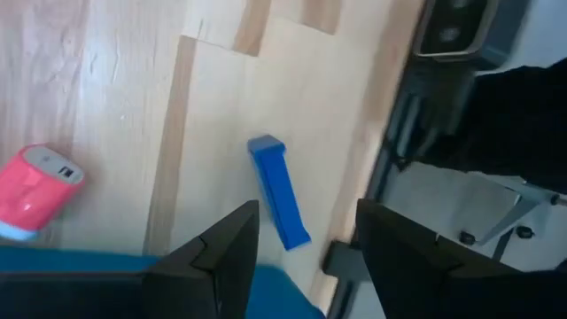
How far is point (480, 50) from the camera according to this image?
0.147 m

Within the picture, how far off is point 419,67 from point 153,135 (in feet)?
0.566

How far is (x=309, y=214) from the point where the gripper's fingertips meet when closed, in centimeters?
9.6

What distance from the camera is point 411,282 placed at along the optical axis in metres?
0.070

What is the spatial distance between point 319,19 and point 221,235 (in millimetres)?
148

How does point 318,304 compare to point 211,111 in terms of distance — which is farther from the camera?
point 318,304

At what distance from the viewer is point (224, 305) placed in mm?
64

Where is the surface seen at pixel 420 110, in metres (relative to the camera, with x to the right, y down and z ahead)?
(0.094, -0.036, 0.199)

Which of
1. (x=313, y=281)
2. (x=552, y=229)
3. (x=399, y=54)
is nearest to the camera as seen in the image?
(x=399, y=54)

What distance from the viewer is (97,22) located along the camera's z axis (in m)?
0.143

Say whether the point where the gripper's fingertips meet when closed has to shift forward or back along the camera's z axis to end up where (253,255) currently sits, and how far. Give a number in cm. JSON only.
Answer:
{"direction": "back", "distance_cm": 1.8}

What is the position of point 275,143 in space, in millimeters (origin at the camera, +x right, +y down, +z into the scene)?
(-6, -10, 155)

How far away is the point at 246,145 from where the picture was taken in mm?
179

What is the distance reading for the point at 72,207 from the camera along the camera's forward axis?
0.526 feet

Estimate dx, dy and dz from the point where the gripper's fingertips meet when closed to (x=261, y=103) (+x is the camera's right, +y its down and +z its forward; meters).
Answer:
(-0.024, -0.055, 0.066)

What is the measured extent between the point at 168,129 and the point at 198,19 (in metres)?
0.063

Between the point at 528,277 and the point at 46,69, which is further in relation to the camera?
the point at 46,69

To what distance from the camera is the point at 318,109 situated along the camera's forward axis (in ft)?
0.610

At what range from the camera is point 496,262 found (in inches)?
2.41

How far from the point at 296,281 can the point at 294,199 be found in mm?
89

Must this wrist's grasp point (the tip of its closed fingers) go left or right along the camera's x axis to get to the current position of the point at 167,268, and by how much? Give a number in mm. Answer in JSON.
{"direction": "left", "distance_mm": 33}

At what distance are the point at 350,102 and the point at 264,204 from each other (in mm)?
89

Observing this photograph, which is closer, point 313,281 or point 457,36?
point 457,36

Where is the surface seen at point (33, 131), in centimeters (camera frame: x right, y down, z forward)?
(-13.0, -1.6, 14.7)

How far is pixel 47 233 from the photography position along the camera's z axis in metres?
0.160

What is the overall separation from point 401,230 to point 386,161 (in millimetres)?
141

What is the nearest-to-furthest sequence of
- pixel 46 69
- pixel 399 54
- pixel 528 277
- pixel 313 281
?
pixel 528 277, pixel 46 69, pixel 399 54, pixel 313 281
